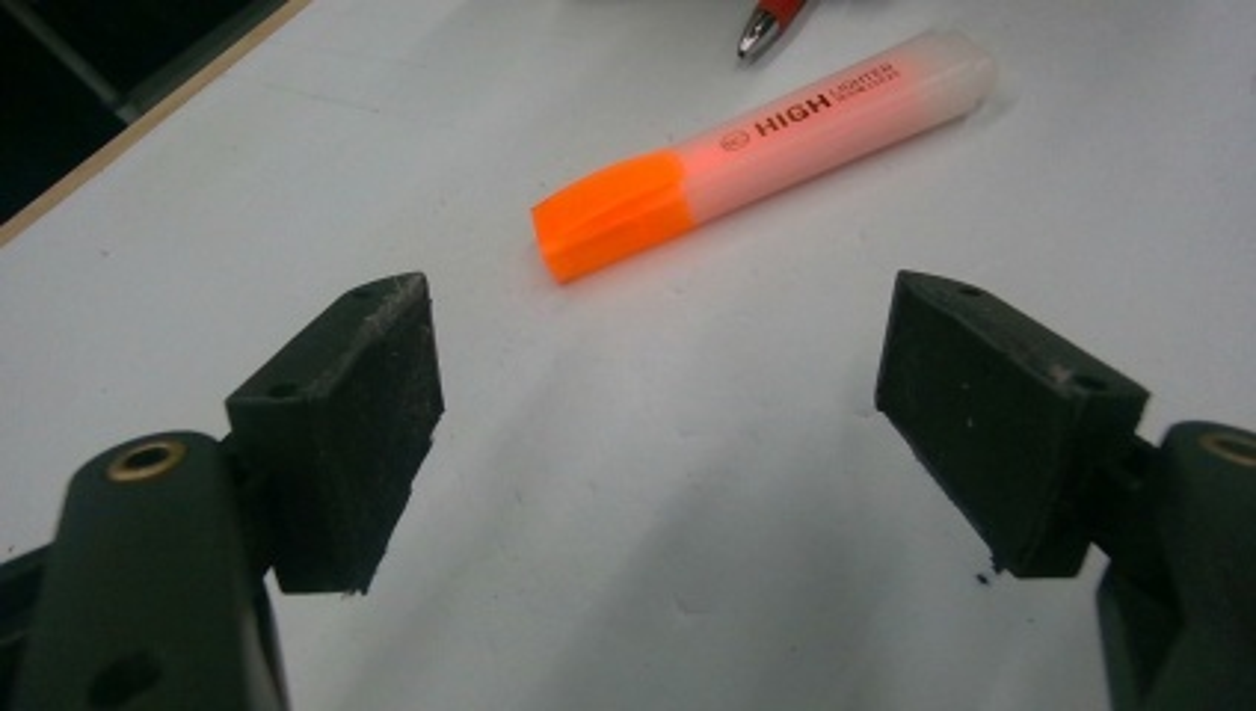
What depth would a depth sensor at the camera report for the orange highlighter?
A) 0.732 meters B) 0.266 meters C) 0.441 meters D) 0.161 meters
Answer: D) 0.161 meters
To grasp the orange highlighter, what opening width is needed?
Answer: 0.021 meters
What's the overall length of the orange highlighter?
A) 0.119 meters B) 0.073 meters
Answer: A) 0.119 meters
